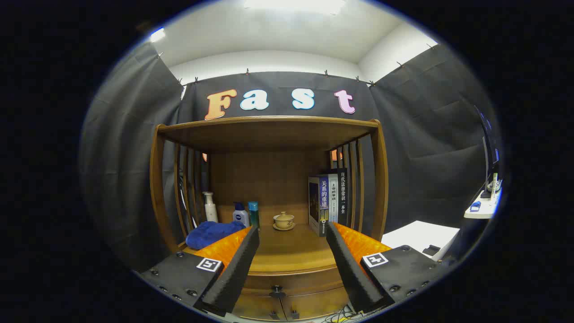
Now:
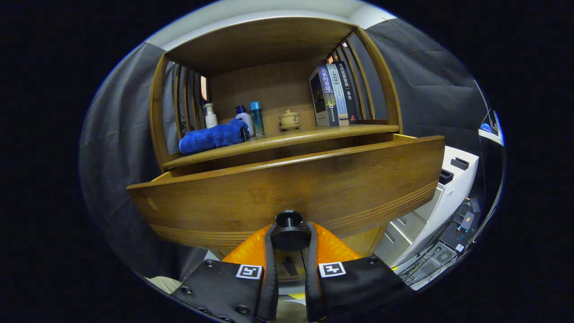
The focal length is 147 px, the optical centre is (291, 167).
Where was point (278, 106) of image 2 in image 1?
[275, 203]
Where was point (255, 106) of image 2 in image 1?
[253, 207]
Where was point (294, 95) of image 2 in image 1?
[292, 192]
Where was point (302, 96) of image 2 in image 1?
[299, 193]
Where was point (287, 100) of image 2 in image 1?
[284, 197]
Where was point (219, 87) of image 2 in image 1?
[218, 169]
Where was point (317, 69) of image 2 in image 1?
[318, 180]
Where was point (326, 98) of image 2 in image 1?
[321, 213]
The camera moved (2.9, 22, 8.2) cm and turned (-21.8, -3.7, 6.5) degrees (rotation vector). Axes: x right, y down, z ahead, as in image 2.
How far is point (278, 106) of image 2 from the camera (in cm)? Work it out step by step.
Match in image 1: (275, 203)
Lens distortion: too large to triangulate
Depth ≈ 54.8 cm
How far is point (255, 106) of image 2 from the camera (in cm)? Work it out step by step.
Match in image 1: (253, 207)
Lens distortion: too large to triangulate
Depth ≈ 46.5 cm
